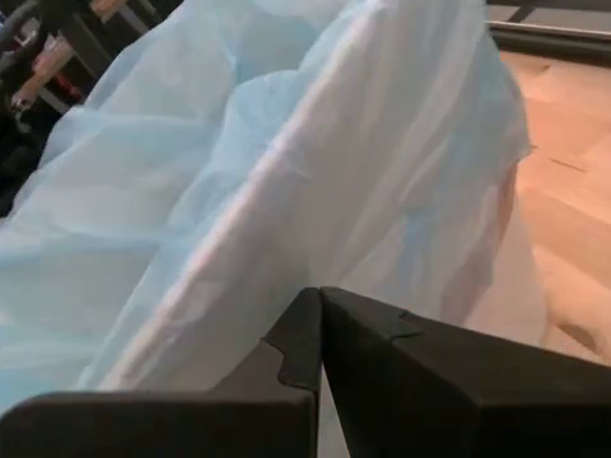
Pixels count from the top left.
The estimated depth of the spot at pixel x=80, y=433 from the camera is 3.6 cm.
Checking the spot at pixel x=553, y=51 against the spot at pixel x=577, y=247, the farther from the camera turns out to be the spot at pixel x=553, y=51.
The distance from the camera to the spot at pixel x=7, y=129 is 25.1 cm.
Seen from the camera, the spot at pixel x=292, y=353 lies at a depth of 7.0 cm.
Seen from the camera, the spot at pixel x=568, y=118 lies at a depth of 40.3 cm.
From the spot at pixel x=577, y=247 to the spot at pixel x=7, y=129 it is 41.8 cm.
